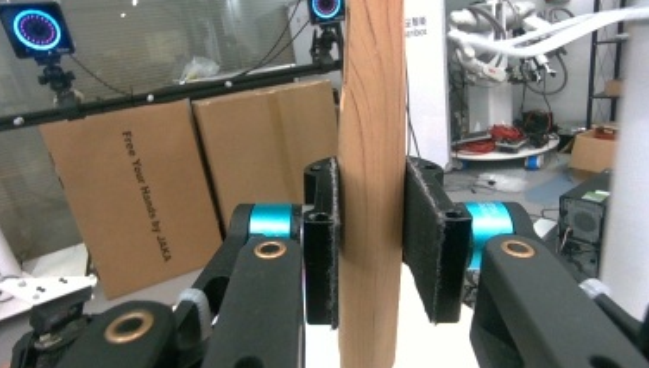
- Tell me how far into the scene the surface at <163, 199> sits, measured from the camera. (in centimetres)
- about 196.0cm
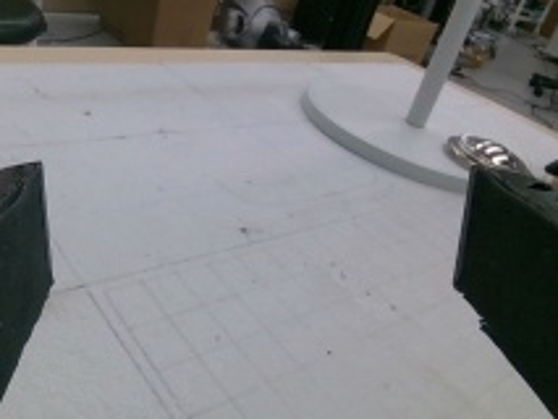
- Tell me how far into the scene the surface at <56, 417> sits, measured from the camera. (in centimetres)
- about 19.6cm
